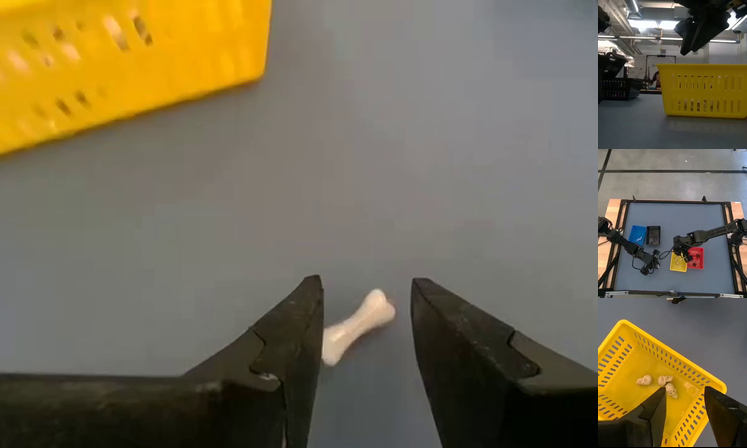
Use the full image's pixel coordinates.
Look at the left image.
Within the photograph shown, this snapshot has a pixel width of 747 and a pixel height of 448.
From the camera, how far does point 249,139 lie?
15.0 centimetres

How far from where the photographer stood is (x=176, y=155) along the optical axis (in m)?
0.15

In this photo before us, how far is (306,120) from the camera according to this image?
0.500 feet

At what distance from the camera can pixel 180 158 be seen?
0.15 m

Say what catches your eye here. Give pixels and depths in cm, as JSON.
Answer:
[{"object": "bone", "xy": [355, 326], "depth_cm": 11.4}]

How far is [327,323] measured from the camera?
119 mm

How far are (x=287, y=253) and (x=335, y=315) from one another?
0.99 inches

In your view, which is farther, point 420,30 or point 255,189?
point 420,30

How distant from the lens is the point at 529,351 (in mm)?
64

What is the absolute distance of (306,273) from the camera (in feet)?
0.41

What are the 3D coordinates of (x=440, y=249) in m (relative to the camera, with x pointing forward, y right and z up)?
(0.127, 0.045, -0.008)

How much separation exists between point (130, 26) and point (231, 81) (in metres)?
0.04

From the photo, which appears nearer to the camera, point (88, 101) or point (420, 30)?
point (88, 101)

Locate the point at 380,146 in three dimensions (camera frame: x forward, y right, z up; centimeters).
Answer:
(14.5, 3.0, 2.8)

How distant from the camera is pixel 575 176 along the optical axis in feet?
0.45

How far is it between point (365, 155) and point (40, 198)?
0.376 ft

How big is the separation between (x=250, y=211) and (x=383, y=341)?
0.06 meters

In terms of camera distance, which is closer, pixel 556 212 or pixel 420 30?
pixel 556 212
